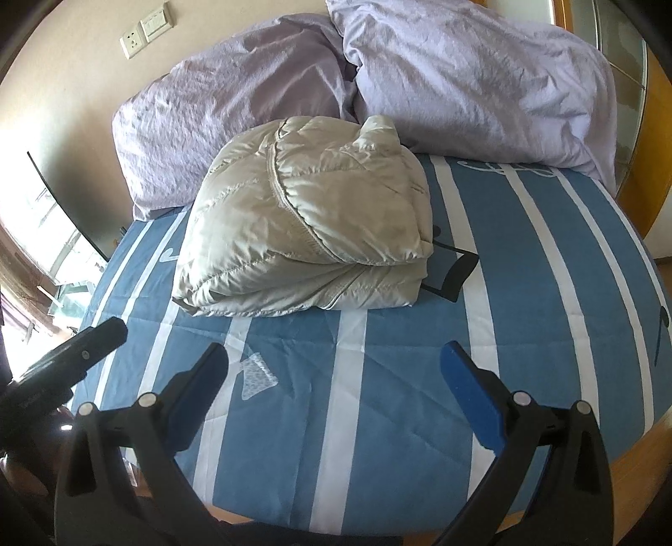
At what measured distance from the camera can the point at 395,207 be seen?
0.204 meters

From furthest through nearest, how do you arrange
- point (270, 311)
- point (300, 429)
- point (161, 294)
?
1. point (161, 294)
2. point (270, 311)
3. point (300, 429)

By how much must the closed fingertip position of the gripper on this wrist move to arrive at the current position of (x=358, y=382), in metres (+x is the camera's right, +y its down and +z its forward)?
(0.019, 0.057, 0.080)

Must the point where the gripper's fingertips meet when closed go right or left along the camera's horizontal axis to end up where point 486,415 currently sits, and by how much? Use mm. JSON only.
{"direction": "right", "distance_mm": 48}

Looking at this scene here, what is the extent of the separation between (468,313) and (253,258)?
20.8 centimetres

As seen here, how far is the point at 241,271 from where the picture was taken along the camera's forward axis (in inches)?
8.14

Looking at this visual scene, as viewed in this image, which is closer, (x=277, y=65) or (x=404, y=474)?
(x=404, y=474)

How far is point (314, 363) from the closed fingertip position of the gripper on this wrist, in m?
0.108

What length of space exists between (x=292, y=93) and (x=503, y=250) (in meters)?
0.416

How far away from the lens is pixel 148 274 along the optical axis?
375 mm

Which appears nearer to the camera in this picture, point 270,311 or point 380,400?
point 380,400

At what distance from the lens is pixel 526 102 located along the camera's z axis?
28.4cm

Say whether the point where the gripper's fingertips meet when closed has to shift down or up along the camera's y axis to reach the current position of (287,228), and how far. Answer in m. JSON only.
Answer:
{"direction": "up", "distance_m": 0.072}

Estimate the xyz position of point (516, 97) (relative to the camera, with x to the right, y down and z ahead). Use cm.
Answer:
(31.5, -30.6, 28.3)

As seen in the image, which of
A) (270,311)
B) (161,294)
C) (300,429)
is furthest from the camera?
(161,294)

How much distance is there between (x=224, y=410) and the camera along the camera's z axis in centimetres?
20.8

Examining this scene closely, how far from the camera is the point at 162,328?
11.47 inches

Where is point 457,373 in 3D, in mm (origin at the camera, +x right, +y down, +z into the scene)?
(49, 40, 90)

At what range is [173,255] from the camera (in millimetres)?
394

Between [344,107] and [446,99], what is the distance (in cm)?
18.1

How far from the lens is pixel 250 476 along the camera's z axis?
0.538 ft

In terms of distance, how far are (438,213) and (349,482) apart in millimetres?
324

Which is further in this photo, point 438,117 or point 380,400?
point 438,117

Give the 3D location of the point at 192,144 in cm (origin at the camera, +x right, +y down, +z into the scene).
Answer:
(-27.7, -25.0, 40.0)

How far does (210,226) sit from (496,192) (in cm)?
39.1

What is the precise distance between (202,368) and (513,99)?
20.92 inches

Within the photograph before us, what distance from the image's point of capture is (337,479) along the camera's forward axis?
15.7 cm
